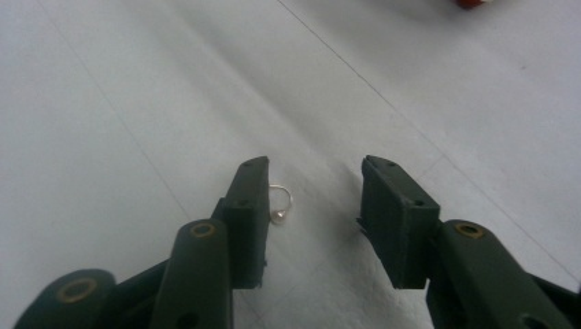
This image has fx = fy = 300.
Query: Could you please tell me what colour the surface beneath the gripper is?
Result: White or pale grey
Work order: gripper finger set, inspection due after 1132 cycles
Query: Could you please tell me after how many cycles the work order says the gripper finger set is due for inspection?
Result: The gripper finger set is due for inspection after 1132 cycles.
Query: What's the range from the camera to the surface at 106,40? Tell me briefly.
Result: The surface at 106,40 lies at roughly 13.9 cm from the camera.
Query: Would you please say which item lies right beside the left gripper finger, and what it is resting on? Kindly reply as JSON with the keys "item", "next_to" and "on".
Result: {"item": "small ring-shaped piece with a bead", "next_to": "left gripper finger", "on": "flat surface"}
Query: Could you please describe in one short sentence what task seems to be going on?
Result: The gripper seems to be about to pick up a small piece of jewellery.
